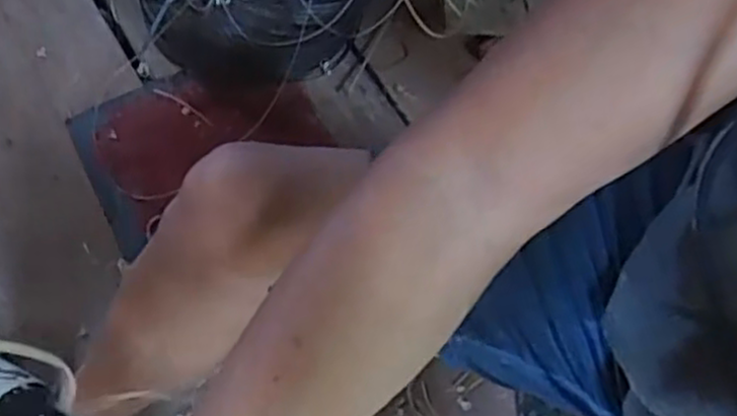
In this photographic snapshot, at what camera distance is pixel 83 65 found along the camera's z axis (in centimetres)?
97.0

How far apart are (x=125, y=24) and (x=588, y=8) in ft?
2.821

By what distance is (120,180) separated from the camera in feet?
3.068

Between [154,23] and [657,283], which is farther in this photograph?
[154,23]

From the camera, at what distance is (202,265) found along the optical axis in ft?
1.733

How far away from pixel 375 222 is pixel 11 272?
696 mm

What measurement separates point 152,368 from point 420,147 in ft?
1.243

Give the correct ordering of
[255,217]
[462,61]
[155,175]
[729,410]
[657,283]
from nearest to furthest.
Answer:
[729,410] → [657,283] → [255,217] → [155,175] → [462,61]

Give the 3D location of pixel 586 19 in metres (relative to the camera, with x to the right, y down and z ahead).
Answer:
(0.079, -0.070, 0.298)

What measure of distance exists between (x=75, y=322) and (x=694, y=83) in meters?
0.758

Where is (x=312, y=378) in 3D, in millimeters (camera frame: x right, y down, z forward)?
(-25, 72, 328)

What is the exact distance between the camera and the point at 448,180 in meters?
0.327

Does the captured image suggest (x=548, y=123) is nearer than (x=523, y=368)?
Yes

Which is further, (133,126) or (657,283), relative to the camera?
(133,126)

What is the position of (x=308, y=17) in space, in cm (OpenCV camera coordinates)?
(-7.2, -22.6, 90.6)

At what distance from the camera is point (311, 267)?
341mm

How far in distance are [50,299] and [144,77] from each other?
0.314 metres

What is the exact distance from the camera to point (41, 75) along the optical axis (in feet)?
3.169

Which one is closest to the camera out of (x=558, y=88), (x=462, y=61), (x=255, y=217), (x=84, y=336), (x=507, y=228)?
(x=558, y=88)

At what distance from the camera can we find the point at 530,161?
1.052ft

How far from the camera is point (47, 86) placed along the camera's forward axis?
37.87 inches

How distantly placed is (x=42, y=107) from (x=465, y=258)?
30.82 inches

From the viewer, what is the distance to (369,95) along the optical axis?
1035mm
